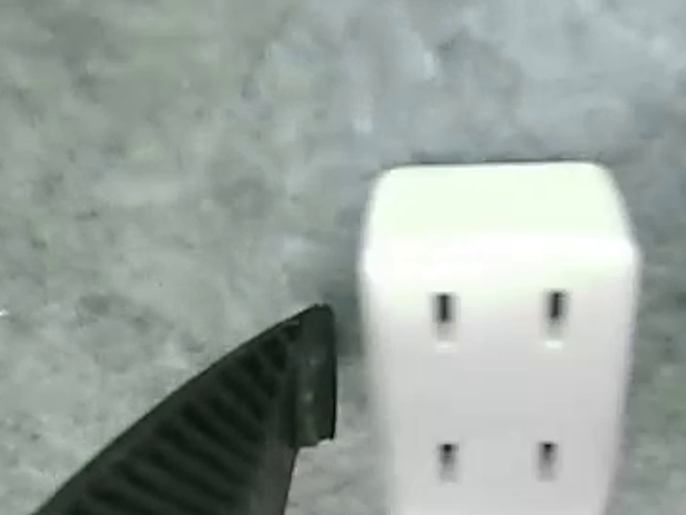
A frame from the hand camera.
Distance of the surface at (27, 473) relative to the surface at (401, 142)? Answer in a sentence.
The segment joining the surface at (401, 142) and the surface at (27, 473) has a length of 3.3in.
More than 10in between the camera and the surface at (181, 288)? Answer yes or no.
No
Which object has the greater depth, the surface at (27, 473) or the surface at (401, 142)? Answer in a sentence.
Checking the surface at (27, 473) against the surface at (401, 142), the farther from the camera turns out to be the surface at (27, 473).
